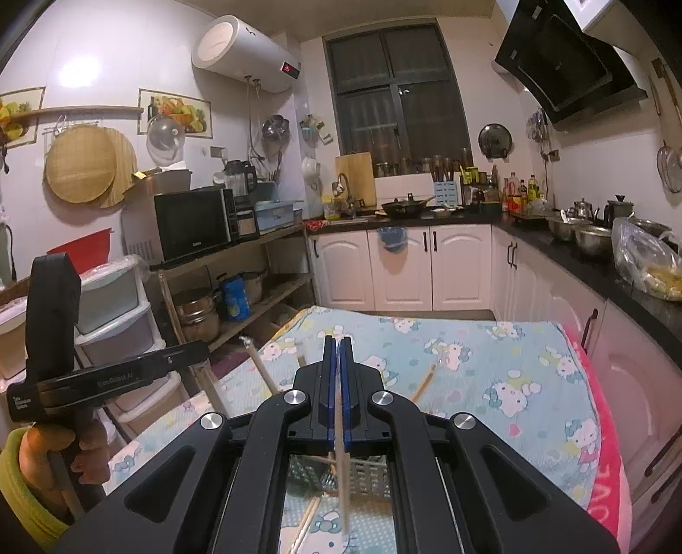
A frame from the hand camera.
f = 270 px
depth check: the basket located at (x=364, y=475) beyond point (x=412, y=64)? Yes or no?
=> no
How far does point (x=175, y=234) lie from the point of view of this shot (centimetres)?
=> It's 87.0cm away.
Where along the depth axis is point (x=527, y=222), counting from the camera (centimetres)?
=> I'd estimate 101.9cm.
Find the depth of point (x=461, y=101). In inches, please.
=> I'd estimate 67.2in.
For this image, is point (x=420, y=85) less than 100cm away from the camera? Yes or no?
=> no
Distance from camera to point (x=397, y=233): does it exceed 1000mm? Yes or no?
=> yes
